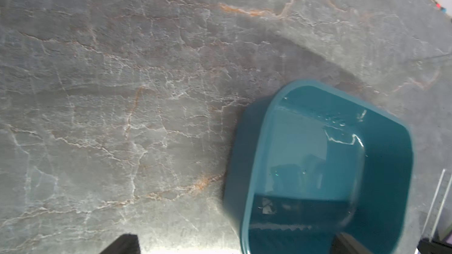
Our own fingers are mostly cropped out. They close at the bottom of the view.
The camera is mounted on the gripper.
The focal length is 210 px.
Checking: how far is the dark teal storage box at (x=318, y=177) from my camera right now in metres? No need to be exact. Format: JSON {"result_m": 0.28}
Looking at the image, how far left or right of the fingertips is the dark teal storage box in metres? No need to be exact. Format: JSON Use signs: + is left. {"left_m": -0.12}
